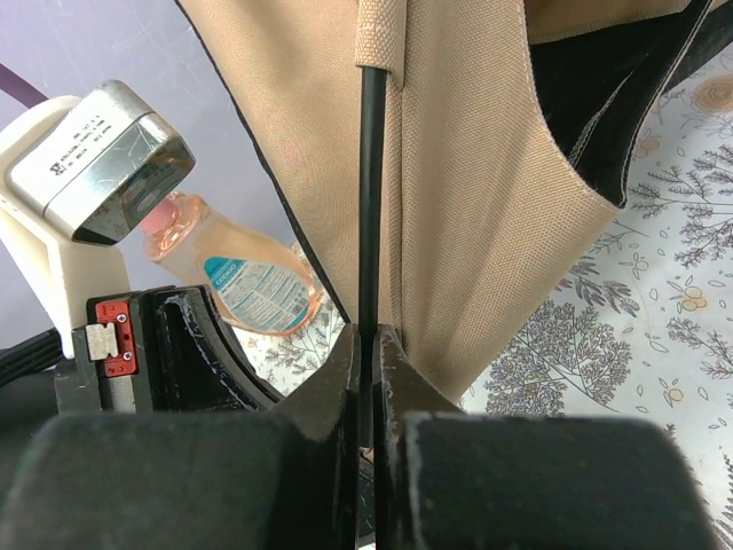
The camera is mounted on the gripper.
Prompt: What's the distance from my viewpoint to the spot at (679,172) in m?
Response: 0.342 m

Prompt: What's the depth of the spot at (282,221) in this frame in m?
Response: 0.565 m

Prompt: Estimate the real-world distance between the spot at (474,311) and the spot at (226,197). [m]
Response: 0.429 m

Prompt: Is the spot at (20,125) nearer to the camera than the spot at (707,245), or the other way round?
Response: the spot at (20,125)

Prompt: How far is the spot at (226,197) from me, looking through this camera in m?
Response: 0.511 m

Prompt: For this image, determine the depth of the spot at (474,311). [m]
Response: 0.146 m

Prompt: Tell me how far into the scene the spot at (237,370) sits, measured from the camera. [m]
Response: 0.144 m

